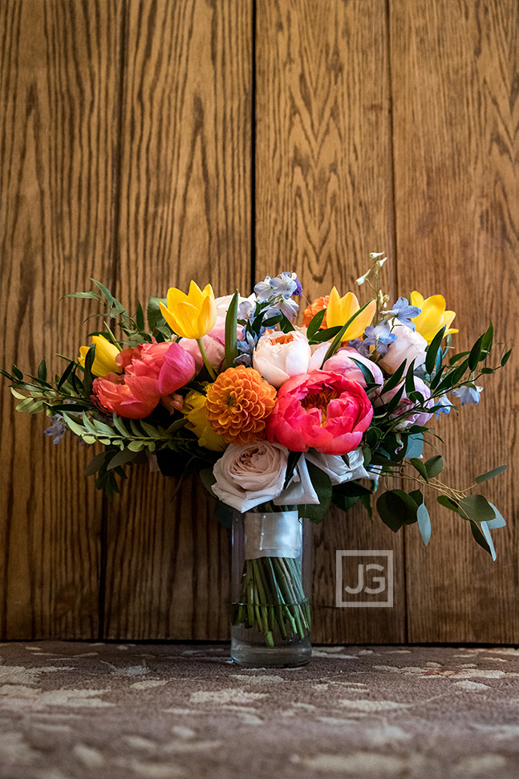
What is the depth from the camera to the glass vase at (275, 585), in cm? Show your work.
Edges: (269, 504), (268, 666)
Real size across the view ≈ 20.2 cm
Size in pixels = √((269 − 268)² + (666 − 504)²) = 162 px
Focal length ≈ 630 px
Depth = focal length × real size ÷ size in pixels = 630 × 20.2 ÷ 162 = 78.6 cm
